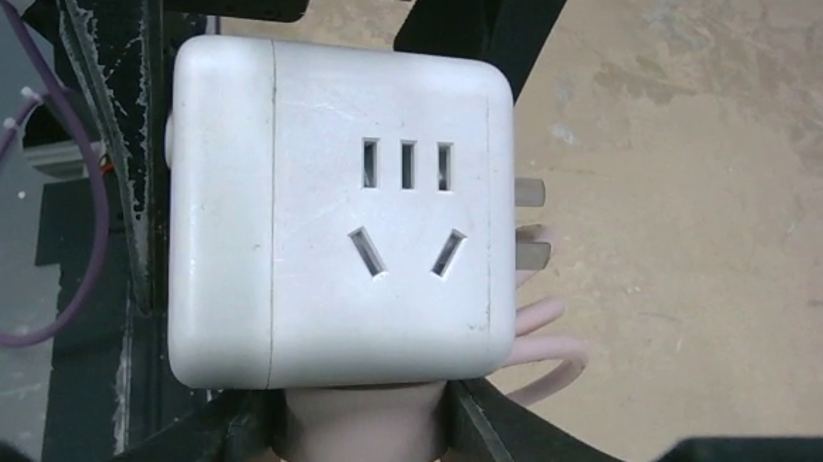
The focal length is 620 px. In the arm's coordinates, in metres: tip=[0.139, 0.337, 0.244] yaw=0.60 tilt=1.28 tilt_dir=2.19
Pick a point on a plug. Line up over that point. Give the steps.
Plug: pixel (343, 187)
Spot straight below the gripper: (361, 346)
Gap right in the picture ≈ 0.000 m
Gap up in the picture ≈ 0.007 m
Picture right, in the arm's axes = (cos(yaw), sin(yaw)) = (cos(0.60), sin(0.60)) = (0.825, 0.565)
Picture up, in the arm's axes = (-sin(yaw), cos(yaw)) = (-0.565, 0.825)
Move = gap right · picture right + gap up · picture up = 0.000 · (0.825, 0.565) + 0.007 · (-0.565, 0.825) = (-0.004, 0.006) m
Goal = tip + move = (0.139, 0.337) + (-0.004, 0.006) = (0.135, 0.343) m
Length of the move = √((-0.004)² + 0.006²) = 0.007 m
Lined up before moving (within 0.02 m)? 0.007 < 0.02, so yes
